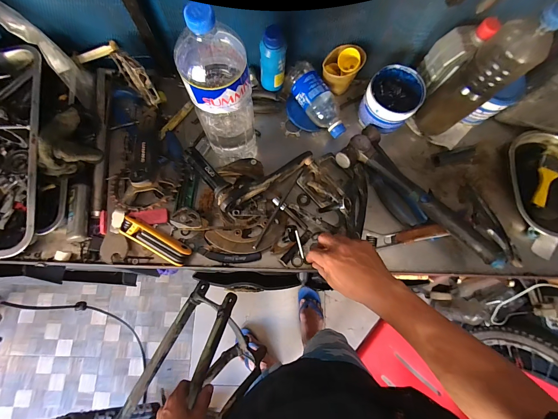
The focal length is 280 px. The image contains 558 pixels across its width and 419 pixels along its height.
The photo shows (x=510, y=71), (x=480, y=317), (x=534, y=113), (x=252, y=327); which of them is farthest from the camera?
(x=252, y=327)

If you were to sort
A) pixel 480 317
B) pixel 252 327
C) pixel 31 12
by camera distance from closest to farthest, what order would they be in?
pixel 31 12
pixel 480 317
pixel 252 327

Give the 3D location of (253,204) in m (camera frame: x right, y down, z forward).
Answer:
(-0.049, -0.009, 0.536)

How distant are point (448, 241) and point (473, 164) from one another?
0.184 metres

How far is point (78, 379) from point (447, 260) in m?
1.454

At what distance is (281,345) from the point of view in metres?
1.257

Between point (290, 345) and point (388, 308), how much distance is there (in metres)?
0.989

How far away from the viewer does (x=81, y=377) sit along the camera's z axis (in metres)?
1.182

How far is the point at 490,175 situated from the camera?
1.934ft

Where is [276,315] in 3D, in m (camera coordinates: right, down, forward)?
(-0.013, 0.477, 1.278)

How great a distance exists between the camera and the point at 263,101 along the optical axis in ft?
1.952

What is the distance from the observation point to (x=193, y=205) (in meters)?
0.549

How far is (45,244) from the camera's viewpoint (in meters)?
0.527

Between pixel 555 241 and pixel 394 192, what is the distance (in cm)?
32.7

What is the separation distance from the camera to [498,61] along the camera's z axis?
1.335ft

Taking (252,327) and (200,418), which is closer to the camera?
(200,418)

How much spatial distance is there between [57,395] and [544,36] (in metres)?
1.799

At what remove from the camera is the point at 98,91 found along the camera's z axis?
56.0 centimetres

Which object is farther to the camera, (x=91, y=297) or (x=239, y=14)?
(x=91, y=297)

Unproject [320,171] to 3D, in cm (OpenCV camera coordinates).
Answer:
(8.2, -7.4, 55.7)

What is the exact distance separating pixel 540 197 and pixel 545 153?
0.339ft

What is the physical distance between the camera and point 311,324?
1239 mm
